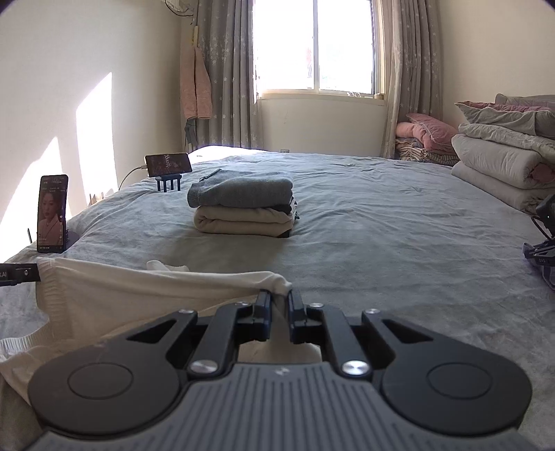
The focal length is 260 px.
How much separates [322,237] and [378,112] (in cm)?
234.9

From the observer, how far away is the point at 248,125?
2.313 meters

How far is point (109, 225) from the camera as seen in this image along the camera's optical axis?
0.489 meters

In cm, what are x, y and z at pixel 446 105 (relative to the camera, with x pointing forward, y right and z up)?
(205.5, 174.8, 131.2)

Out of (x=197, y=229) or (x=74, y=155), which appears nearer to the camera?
(x=197, y=229)

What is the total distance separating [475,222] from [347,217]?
38.9cm

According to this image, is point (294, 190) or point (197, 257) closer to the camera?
point (197, 257)

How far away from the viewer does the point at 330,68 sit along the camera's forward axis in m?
2.280

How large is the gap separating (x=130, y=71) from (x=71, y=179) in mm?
971

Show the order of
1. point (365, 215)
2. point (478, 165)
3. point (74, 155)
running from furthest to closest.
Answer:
point (74, 155), point (478, 165), point (365, 215)

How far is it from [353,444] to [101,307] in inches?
6.00

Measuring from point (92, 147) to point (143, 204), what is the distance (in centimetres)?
106.6

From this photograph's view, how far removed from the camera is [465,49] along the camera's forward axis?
4.846 feet

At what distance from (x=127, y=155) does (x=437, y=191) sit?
193.8cm

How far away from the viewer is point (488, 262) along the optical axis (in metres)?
0.376

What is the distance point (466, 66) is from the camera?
154.5cm

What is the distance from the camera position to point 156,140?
2.002m

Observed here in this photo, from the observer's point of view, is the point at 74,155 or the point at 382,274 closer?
the point at 382,274

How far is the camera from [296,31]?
6.852ft

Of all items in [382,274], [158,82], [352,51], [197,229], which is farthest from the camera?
[352,51]

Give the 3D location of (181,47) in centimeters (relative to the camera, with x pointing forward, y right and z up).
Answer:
(201.1, -100.8, 187.3)

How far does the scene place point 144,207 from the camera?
60.6 cm

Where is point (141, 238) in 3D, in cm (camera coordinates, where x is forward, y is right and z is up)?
(45.3, -27.0, -1.6)
